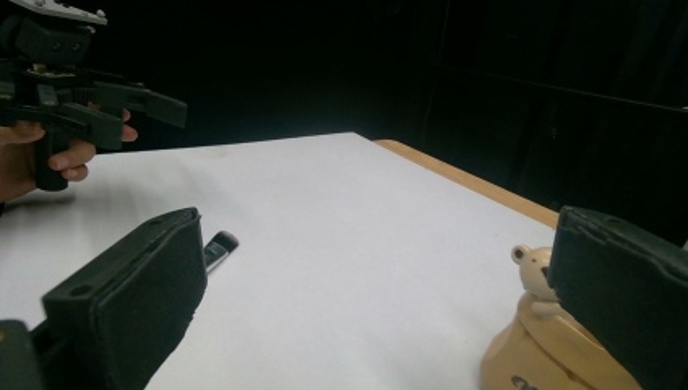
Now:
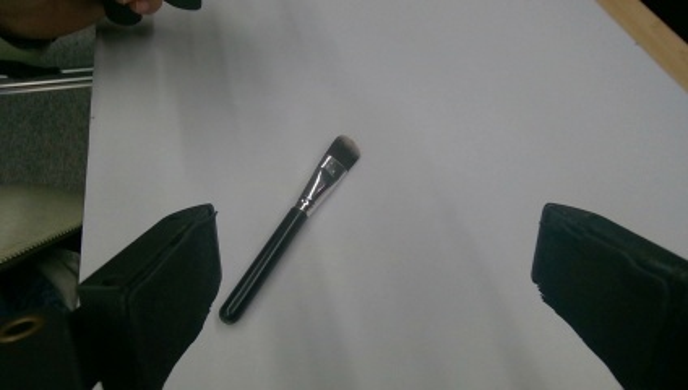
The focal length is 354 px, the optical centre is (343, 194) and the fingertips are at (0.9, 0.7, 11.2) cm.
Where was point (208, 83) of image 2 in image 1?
[120, 222]
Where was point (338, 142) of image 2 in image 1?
[219, 234]
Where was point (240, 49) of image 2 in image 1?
[150, 203]
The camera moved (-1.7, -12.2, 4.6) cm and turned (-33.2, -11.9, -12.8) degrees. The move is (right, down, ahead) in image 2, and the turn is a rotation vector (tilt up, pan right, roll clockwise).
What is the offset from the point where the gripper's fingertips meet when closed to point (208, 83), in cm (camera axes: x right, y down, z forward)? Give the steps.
Same point in image 1: (120, 222)
Lens distortion: small
Without the rotation = (120, 222) rotated by (33.2, 11.9, 12.8) degrees = (209, -38)
Disparity in y = -38 - 83 = -121 px
Pixels from centre = -38 - 194 = -232 px
Depth = (focal length · move down - pixels from centre · move ahead) / disparity = (354 · (-12.2) - (-232) · 4.6) / (-121) = (-4318.8 - (-1067.2)) / (-121) = -3251.6 / (-121) = 26.9 cm
Right of the camera = (x - centre x) · depth / focal length = (208 - 343) · 26.9 / 354 = -10.3 cm
Down from the camera = (y - centre y) · depth / focal length = (83 - 194) · 26.9 / 354 = -8.4 cm
Offset = (right, down, depth) - fingertips = (-10.3, -8.4, 26.9) - (0.9, 0.7, 11.2) = (-11.2, -9.1, 15.7) cm
Is that point where the fingertips would close? no
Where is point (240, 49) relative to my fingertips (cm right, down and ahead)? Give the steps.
Same point in image 1: (150, 203)
Lens distortion: small
Without the rotation = (150, 203) rotated by (33.2, 11.9, 12.8) degrees = (238, -57)
Disparity in y = -57 - 49 = -106 px
Pixels from centre = -57 - 194 = -251 px
Depth = (focal length · move down - pixels from centre · move ahead) / disparity = (354 · (-12.2) - (-251) · 4.6) / (-106) = (-4318.8 - (-1154.6)) / (-106) = -3164.2 / (-106) = 29.9 cm
Right of the camera = (x - centre x) · depth / focal length = (240 - 343) · 29.9 / 354 = -8.7 cm
Down from the camera = (y - centre y) · depth / focal length = (49 - 194) · 29.9 / 354 = -12.2 cm
Offset = (right, down, depth) - fingertips = (-8.7, -12.2, 29.9) - (0.9, 0.7, 11.2) = (-9.6, -12.9, 18.7) cm
Is that point where the fingertips would close? no
